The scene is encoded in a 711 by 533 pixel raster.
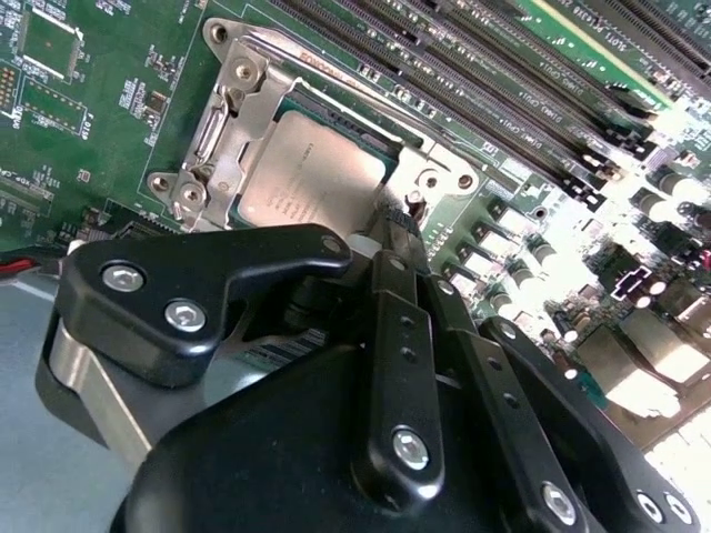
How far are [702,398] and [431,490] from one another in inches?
6.28

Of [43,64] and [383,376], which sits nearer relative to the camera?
[383,376]

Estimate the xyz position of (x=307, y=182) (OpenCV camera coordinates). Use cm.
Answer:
(-1.6, -2.7, 14.9)

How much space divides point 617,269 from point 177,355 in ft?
0.535

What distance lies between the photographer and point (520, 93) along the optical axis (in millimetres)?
141

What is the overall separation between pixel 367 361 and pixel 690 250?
0.137m

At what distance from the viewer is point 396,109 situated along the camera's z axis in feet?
0.471

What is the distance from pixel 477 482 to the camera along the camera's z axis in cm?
7.1

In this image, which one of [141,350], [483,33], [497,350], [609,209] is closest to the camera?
[141,350]

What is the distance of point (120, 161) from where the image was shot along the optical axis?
0.154m

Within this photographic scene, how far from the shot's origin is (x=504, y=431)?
2.95 inches

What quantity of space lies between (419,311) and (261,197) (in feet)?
0.250

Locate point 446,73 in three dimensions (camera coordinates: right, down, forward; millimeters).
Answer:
(29, -60, 138)

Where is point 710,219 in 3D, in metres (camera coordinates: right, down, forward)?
(0.130, -0.016, 0.159)

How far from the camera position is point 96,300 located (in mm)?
68

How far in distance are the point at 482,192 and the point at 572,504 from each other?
11.3 cm

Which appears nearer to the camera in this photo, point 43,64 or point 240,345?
point 240,345

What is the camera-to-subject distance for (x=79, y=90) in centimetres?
14.3

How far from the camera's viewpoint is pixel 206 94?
0.469ft

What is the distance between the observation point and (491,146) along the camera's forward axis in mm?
150

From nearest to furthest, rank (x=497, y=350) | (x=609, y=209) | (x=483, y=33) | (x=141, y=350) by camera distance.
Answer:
(x=141, y=350) < (x=497, y=350) < (x=483, y=33) < (x=609, y=209)

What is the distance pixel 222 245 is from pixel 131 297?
0.087ft
